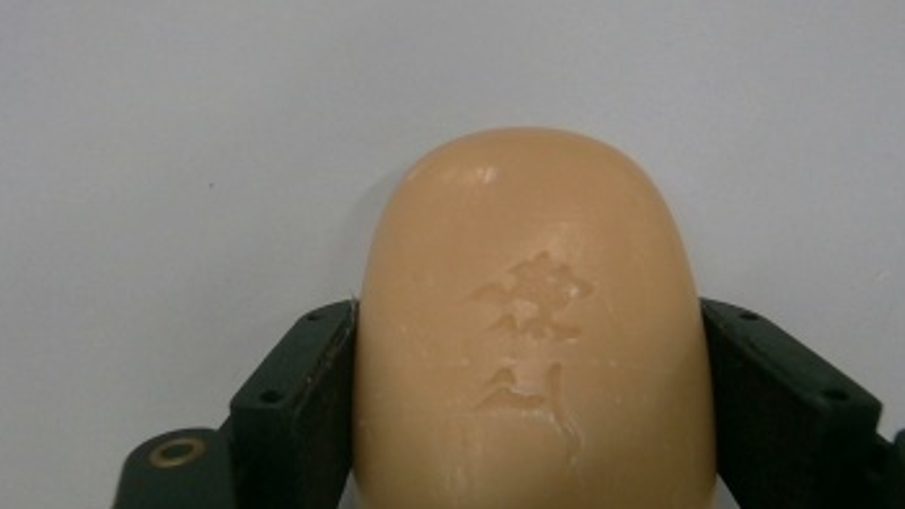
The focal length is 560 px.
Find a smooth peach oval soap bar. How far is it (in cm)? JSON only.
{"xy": [533, 435], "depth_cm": 7.1}
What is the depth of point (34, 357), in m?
0.112
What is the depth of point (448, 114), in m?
0.129
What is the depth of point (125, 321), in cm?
11.4
